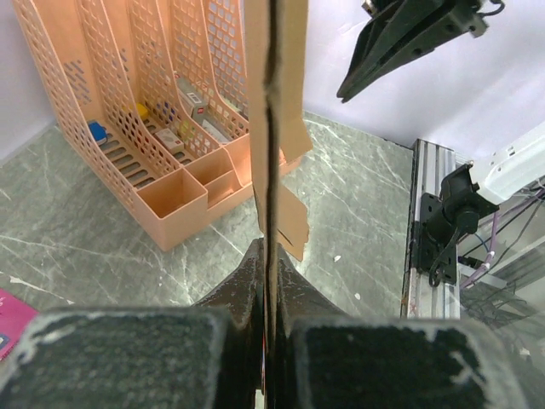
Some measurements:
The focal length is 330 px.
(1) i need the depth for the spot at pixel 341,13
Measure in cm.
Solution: 67.2 cm
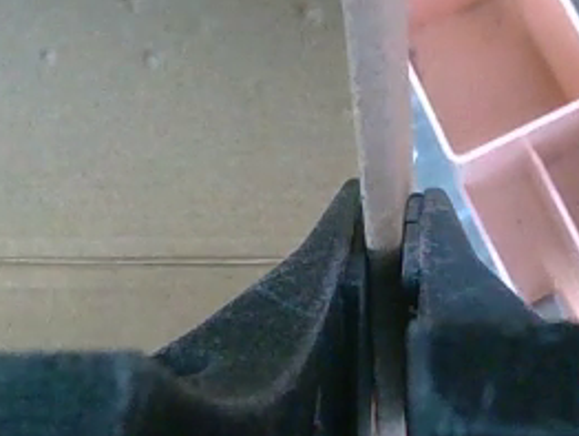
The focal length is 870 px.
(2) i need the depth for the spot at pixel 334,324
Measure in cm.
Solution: 8.8 cm
